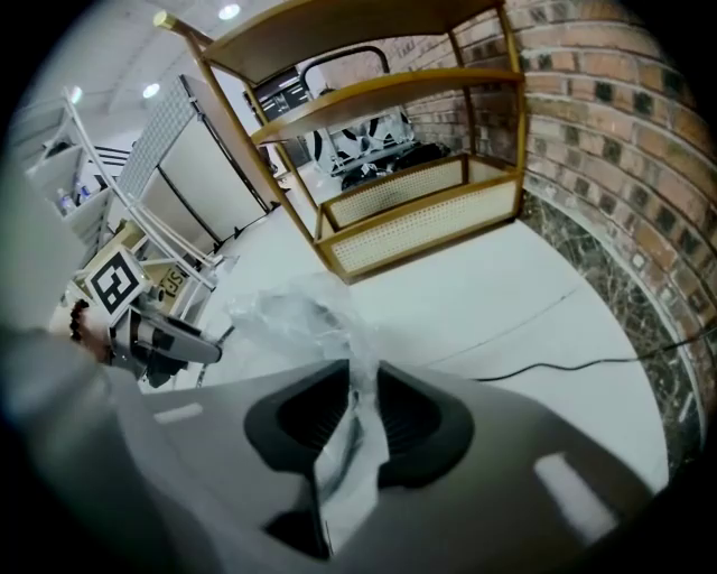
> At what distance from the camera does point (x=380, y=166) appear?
96.6 cm
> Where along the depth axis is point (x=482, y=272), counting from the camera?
40.2 cm
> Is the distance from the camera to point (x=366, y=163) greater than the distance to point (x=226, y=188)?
no
